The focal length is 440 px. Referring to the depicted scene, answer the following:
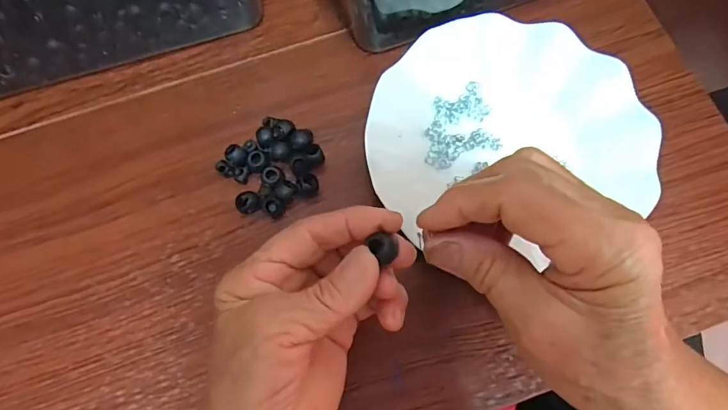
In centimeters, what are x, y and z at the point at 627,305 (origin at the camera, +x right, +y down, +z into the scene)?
(8.7, 3.3, 14.4)

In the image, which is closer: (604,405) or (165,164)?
(604,405)

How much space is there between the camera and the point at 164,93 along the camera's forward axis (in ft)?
1.088

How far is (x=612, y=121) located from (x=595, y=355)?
0.198 metres

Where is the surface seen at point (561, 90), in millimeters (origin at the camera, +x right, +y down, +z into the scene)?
(137, -80, 303)

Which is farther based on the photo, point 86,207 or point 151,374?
point 86,207

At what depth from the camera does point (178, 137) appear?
319 millimetres

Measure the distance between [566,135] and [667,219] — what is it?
89mm

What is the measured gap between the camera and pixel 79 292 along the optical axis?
28.9cm

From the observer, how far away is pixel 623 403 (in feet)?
0.512

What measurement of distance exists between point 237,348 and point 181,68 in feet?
0.809

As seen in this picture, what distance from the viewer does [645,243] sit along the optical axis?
144 mm

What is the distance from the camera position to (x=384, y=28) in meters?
0.318

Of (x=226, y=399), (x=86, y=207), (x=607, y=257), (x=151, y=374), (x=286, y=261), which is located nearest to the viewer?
(x=607, y=257)

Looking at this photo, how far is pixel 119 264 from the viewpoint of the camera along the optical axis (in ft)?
0.957

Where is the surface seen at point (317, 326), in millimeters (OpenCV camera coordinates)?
(-20, 52, 188)

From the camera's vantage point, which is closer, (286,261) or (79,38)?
(286,261)

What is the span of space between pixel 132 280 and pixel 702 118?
411 mm

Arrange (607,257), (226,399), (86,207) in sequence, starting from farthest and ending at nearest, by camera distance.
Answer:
(86,207) → (226,399) → (607,257)

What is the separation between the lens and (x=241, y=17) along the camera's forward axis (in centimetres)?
33.8

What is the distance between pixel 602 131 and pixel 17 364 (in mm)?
408

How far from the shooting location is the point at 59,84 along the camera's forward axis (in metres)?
0.345

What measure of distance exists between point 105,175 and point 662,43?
42.7 centimetres
